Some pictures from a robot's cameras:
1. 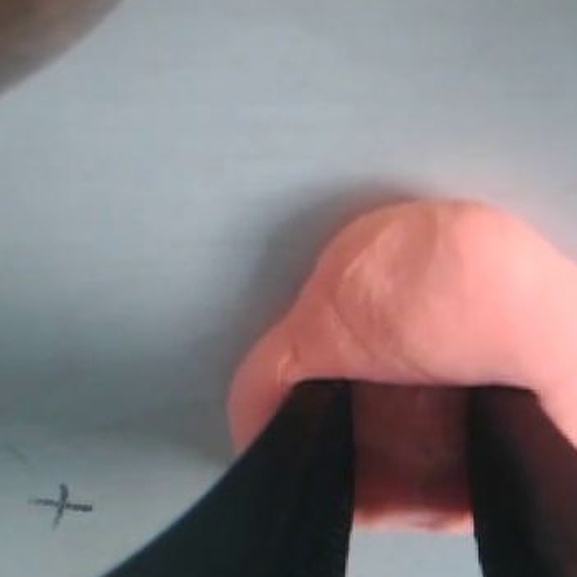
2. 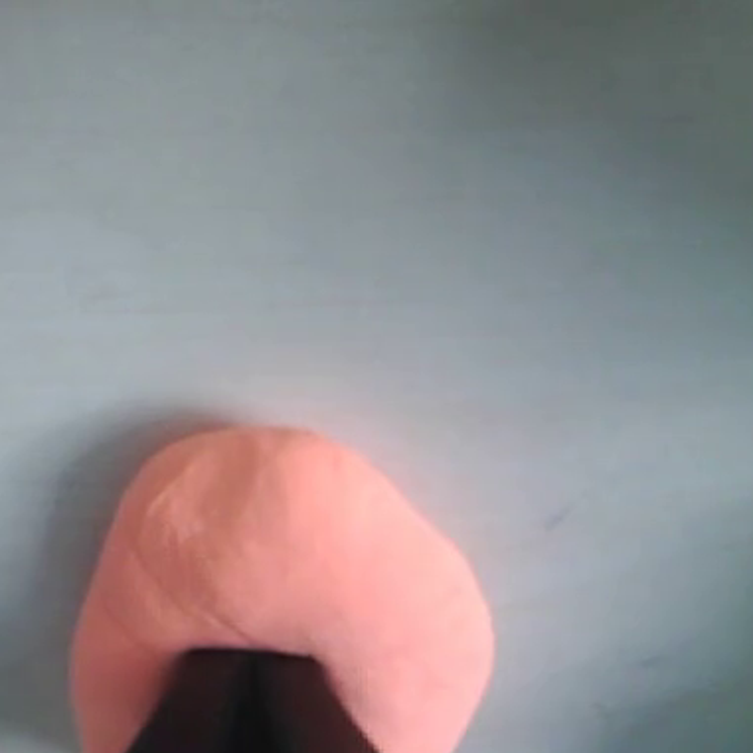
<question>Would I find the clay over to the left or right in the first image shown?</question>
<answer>right</answer>
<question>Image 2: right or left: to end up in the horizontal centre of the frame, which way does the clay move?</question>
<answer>right</answer>
